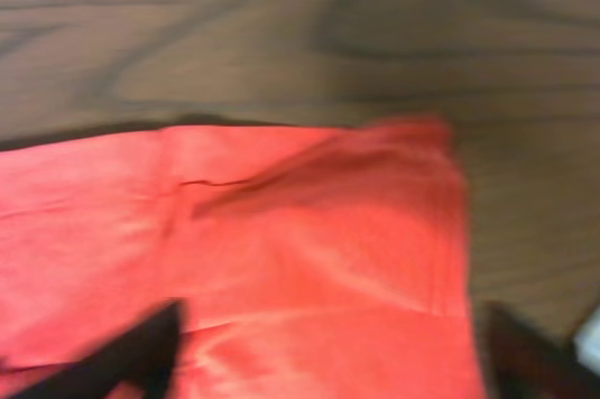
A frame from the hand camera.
<question>How far does the orange cloth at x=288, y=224 sit to either side of the jaws?</question>
<answer>left by 2.5 centimetres</answer>
<question>Tool tip moves 4.4 centimetres along its heading. Still short of the orange cloth afterwards? Return a boolean.</question>
<answer>true</answer>
